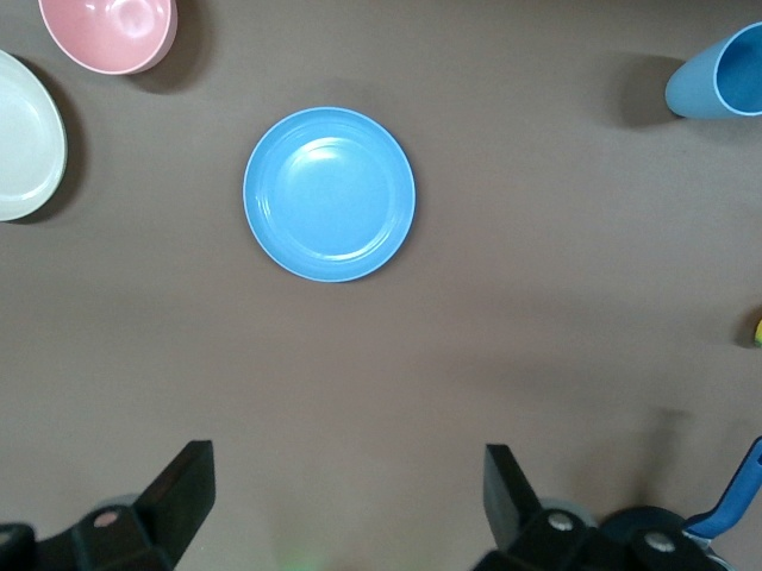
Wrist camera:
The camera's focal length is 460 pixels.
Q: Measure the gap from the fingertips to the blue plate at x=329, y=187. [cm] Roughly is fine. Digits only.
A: 42
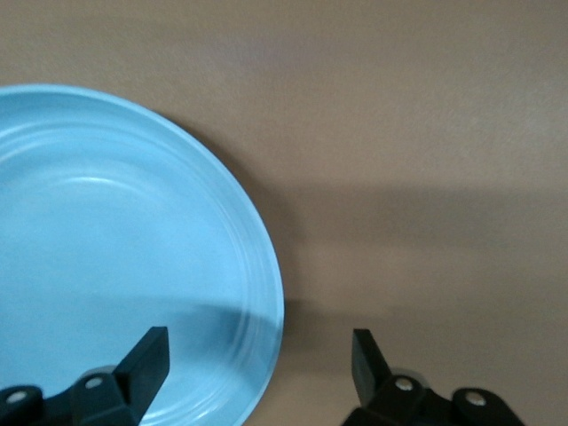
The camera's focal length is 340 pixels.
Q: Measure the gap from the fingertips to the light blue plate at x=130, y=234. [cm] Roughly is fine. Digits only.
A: 8
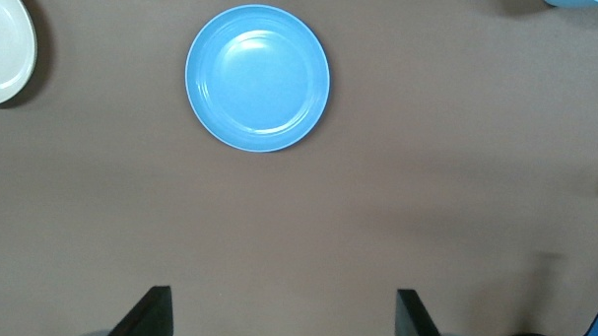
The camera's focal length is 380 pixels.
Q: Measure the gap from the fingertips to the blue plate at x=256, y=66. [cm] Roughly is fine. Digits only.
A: 42
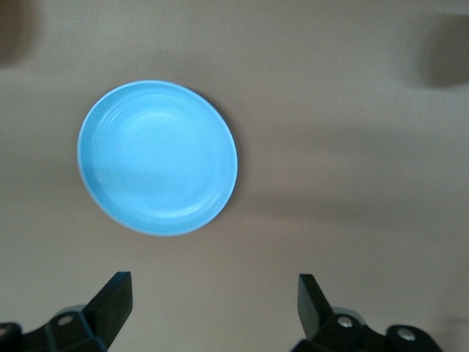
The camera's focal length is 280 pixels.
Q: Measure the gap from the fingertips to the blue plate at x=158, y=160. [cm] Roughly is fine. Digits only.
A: 24
